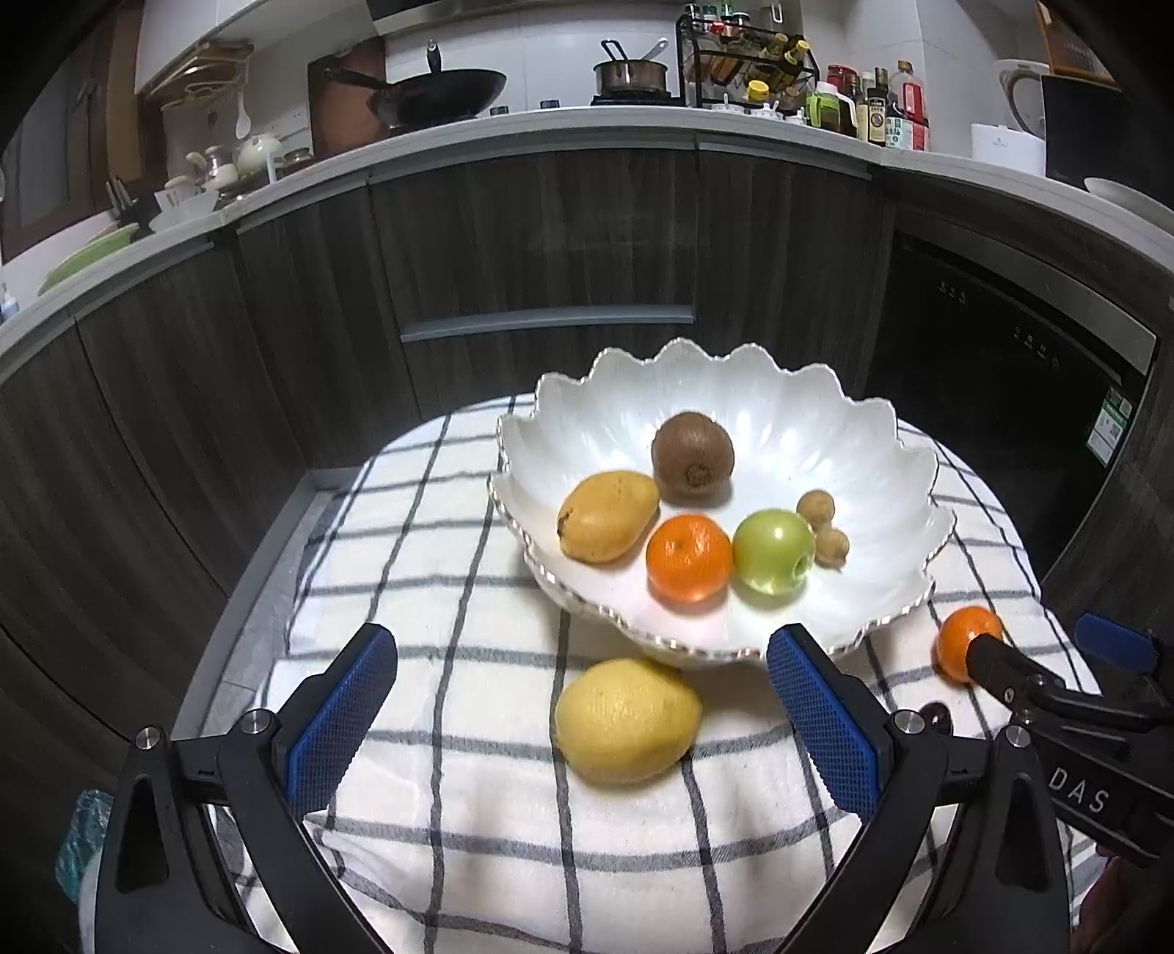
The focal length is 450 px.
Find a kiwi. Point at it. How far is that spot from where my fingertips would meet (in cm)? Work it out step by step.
Where the fingertips would meet: pixel (581, 617), depth ≈ 13.1 cm
Kiwi: pixel (690, 448), depth ≈ 27.7 cm
Forward = object depth − fingertip depth = 27.7 − 13.1 = 14.6 cm
Right of the fingertips ≈ 6.9 cm
Down from the fingertips ≈ -6.7 cm
Straight-line distance = √(forward² + right² + down²) = √(14.6² + 6.9² + (-6.7)²) = 17.5 cm
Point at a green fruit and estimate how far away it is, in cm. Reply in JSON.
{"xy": [772, 541], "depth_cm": 21.9}
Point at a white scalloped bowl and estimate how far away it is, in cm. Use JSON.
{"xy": [797, 432], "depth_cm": 33.1}
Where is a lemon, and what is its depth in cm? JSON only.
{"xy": [629, 717], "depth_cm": 15.5}
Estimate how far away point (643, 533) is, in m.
0.284
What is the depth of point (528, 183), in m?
0.638
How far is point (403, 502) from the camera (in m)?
0.333
